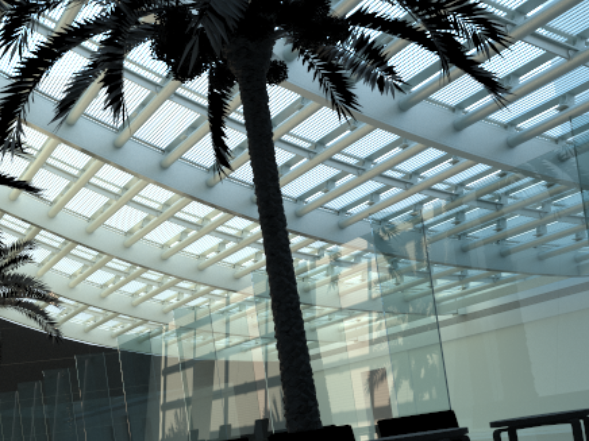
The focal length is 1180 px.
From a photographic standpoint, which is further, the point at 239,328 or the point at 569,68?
the point at 569,68

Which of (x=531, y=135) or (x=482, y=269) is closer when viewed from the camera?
(x=482, y=269)

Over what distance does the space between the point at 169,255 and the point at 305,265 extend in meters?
15.9

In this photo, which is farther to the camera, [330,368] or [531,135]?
[531,135]

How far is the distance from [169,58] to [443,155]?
10550 mm

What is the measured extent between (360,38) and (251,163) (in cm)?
235

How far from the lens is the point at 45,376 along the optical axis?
22.9 meters

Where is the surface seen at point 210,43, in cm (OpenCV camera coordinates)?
(-61, -127, 874)

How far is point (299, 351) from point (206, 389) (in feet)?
17.4

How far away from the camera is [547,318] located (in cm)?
878

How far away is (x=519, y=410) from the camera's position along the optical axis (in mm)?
9164

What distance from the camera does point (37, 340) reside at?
39.7m

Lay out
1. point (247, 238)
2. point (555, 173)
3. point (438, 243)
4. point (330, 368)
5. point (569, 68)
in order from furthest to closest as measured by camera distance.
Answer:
1. point (247, 238)
2. point (569, 68)
3. point (330, 368)
4. point (438, 243)
5. point (555, 173)

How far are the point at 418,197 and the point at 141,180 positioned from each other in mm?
5549

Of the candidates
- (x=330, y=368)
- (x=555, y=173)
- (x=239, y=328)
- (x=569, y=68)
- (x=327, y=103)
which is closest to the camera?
(x=555, y=173)

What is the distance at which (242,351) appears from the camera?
47.6 ft

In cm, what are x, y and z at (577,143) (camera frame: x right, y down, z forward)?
(181, -48, 763)

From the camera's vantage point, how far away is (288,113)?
19815mm

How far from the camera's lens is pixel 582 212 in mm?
8366

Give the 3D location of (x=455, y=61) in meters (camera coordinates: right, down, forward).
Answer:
(1.29, -1.25, 9.59)

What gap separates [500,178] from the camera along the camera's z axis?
9271mm

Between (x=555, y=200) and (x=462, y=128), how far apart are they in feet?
31.0

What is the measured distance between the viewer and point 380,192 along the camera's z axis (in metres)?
22.6
